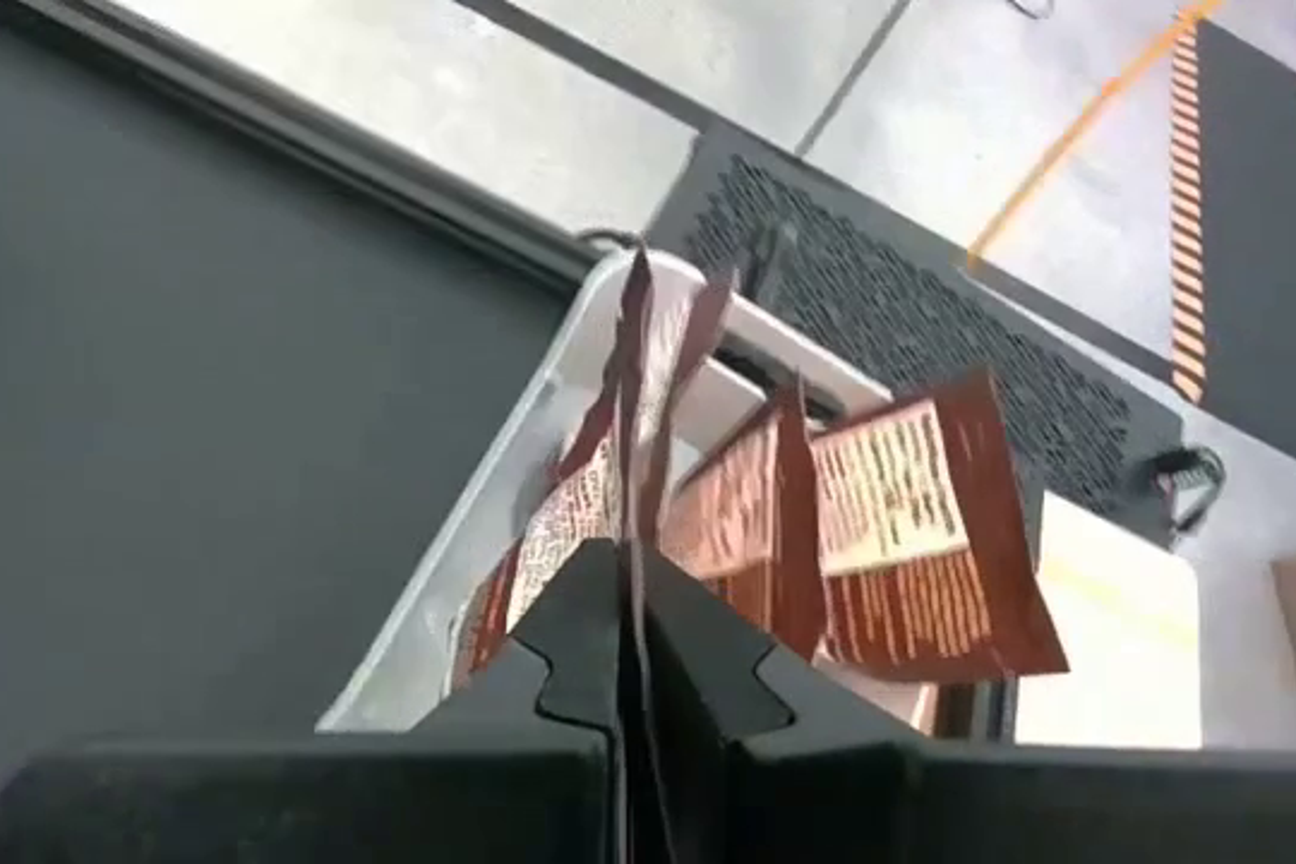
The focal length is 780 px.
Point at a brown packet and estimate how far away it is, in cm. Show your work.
Position in the image: (937, 608)
Edge pixels: (882, 409), (954, 683)
Size in pixels = sqrt((954 - 882)**2 + (683 - 409)**2) = 283 px
Physical size ~ 7.8 cm
Distance = focal length * physical size / size in pixels = 780 * 7.8 / 283 = 21.5 cm
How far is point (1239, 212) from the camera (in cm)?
208.0
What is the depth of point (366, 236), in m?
0.312
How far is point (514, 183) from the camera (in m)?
1.424
